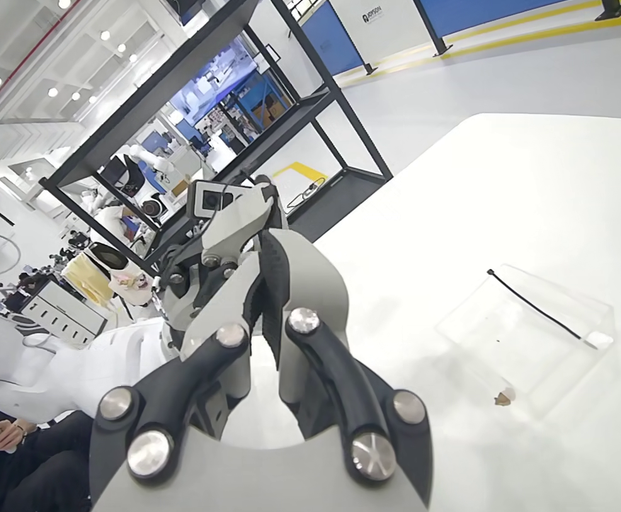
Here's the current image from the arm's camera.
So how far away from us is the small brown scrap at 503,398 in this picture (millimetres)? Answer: 273 millimetres
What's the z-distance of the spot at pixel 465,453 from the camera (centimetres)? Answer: 26.4 centimetres
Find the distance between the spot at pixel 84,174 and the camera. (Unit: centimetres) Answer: 76.1 centimetres
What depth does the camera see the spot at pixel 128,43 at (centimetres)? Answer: 388.4 centimetres
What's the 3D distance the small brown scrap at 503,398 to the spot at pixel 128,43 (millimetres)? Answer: 5660 millimetres
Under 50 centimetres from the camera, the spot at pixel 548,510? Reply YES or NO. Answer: YES
